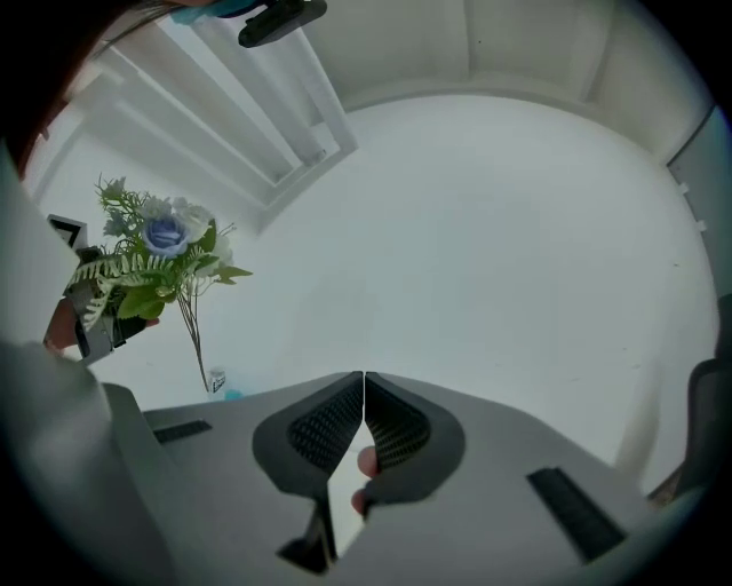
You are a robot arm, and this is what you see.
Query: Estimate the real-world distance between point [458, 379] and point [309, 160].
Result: 1148 millimetres.
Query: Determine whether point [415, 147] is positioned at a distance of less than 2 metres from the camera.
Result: Yep.
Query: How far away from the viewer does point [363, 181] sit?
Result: 655 millimetres.
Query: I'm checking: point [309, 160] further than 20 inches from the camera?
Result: Yep.
